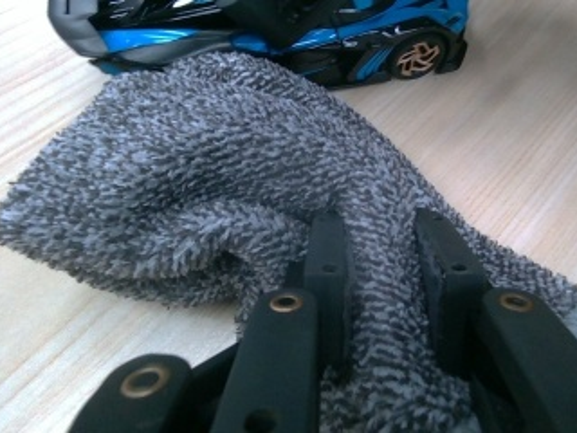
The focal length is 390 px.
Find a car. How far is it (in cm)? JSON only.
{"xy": [350, 42], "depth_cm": 13.8}
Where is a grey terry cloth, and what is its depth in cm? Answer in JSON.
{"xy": [163, 202], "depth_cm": 7.9}
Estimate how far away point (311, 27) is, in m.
0.131
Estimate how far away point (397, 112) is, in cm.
15.5
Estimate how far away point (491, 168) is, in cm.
14.7
